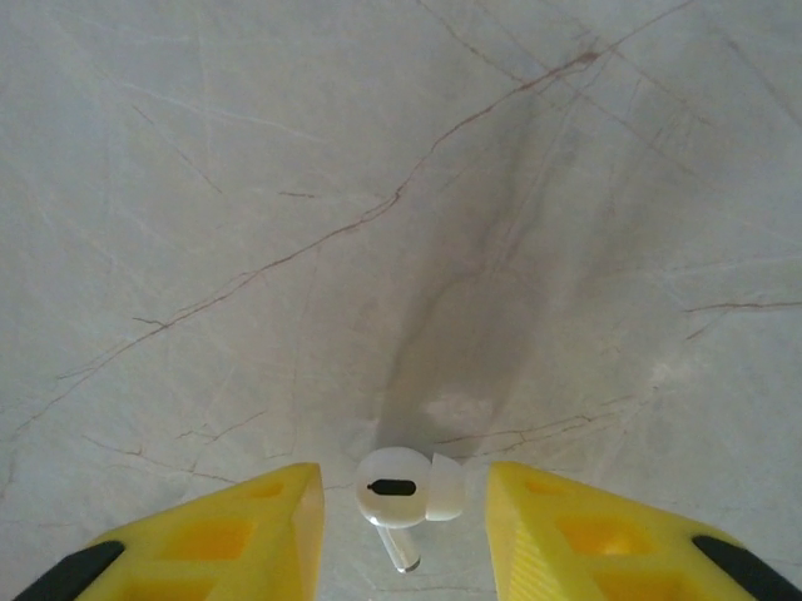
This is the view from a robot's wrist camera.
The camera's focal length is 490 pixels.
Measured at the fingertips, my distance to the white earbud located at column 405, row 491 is 0.2 centimetres.
